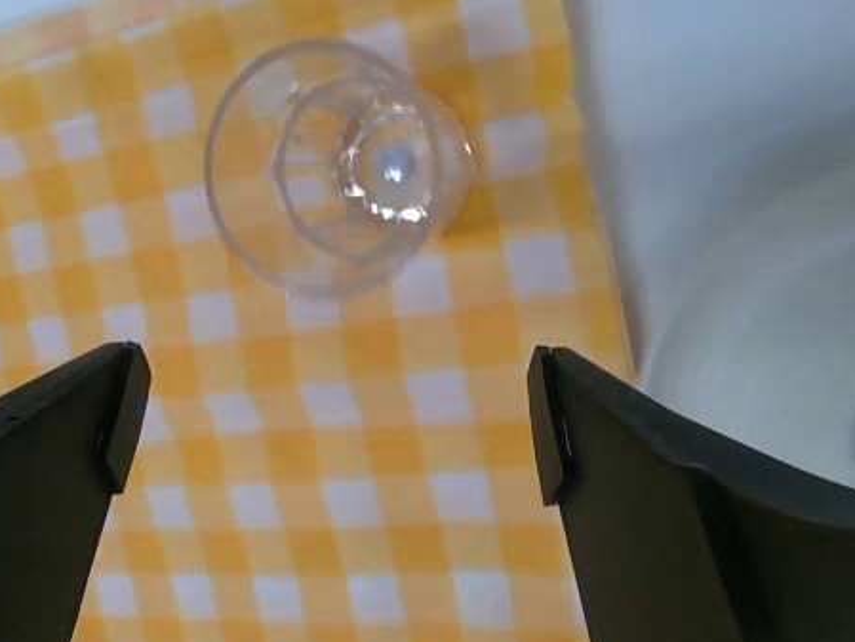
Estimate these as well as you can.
Please indicate whether the gripper jaws are to the right or left of the round white plate near (806, 347) in the image.
Answer:
left
Considering only the image's vertical axis, to reach the round white plate near (806, 347), which way does the yellow-and-white checked cloth near (332, 553) need to move?
Answer:
up
Horizontal direction for moving the yellow-and-white checked cloth near (332, 553) to the round white plate near (806, 347)? (left/right)
Answer:
right
With a forward move of 5.6cm, do the fingertips end up short of where they'd be level with the round white plate near (806, 347)? Reply YES or NO.
Answer:
YES
